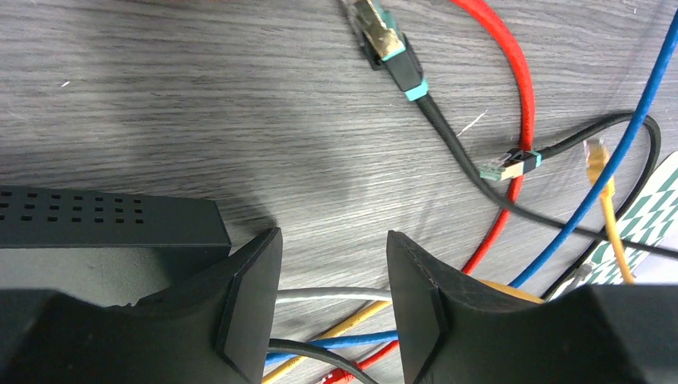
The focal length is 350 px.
The distance from the camera to point (258, 25) is 0.099 m.
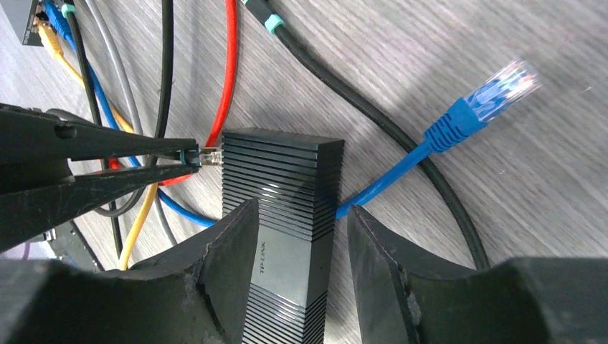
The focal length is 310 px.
The distance from the camera to point (181, 225) is 0.277 m.
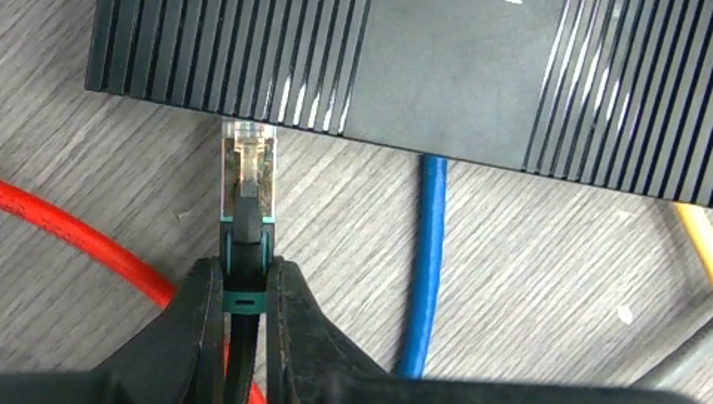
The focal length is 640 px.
The distance from the camera to point (652, 82) is 0.139 m.
